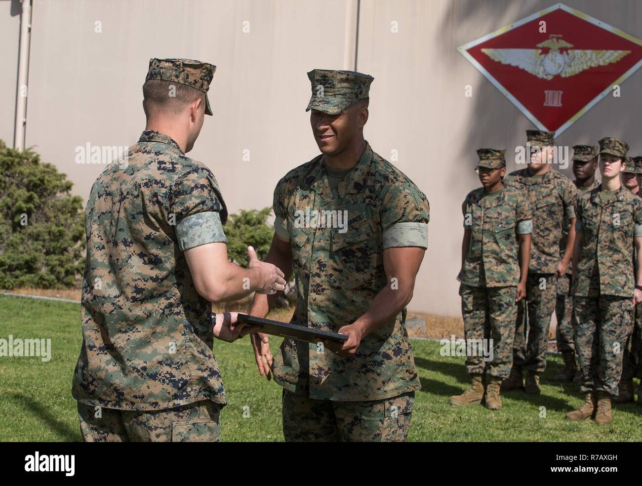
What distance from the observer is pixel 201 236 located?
2.97m

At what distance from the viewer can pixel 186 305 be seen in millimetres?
3188

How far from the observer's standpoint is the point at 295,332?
323 centimetres

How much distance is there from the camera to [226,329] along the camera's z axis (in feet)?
11.4

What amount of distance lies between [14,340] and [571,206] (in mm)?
6500

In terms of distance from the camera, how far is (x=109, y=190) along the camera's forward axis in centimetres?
317

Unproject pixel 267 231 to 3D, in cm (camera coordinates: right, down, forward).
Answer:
(-83, -17, 1242)

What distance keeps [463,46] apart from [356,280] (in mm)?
9413

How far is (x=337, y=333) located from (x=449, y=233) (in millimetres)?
9318

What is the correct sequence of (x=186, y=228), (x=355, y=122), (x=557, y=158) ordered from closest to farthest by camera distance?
1. (x=186, y=228)
2. (x=355, y=122)
3. (x=557, y=158)

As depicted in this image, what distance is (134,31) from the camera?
45.3ft

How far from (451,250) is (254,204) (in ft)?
11.0

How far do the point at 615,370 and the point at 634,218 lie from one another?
1426mm

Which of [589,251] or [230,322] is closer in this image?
[230,322]

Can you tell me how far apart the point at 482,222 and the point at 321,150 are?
4512mm

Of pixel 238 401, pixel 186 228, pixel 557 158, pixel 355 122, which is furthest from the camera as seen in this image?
pixel 557 158

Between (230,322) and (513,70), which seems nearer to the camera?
(230,322)

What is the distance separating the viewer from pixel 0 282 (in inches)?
512

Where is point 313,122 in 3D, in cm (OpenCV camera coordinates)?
(-4, -58, 380)

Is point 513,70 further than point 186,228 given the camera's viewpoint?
Yes

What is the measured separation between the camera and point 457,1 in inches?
491

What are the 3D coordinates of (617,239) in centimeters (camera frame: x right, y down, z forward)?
(278, -3, 748)

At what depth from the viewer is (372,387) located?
12.0 ft
